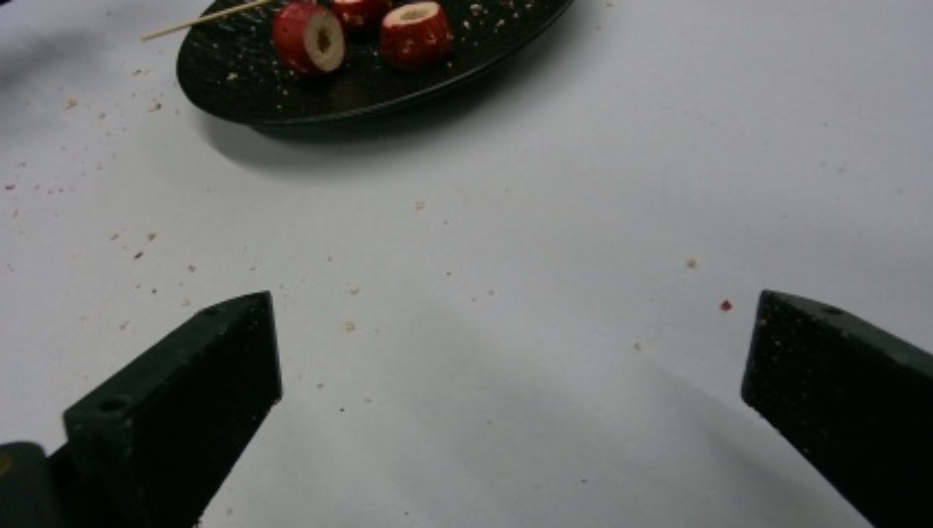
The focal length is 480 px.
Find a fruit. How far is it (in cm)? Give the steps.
Location: (416, 38)
Edges: (381, 47), (448, 25)
Apparent span = sqrt((448 - 381)^2 + (47 - 25)^2) = 71 px
Actual span: about 2.9 cm
Distance from the camera = focal length * actual span / apparent span = 480 * 2.9 / 71 = 19.6 cm
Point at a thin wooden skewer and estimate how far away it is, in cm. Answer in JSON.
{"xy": [172, 29], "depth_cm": 32.0}
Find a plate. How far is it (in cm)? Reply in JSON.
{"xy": [238, 82], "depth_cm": 22.3}
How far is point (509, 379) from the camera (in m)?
0.128
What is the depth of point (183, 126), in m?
0.243
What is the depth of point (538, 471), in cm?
11.3
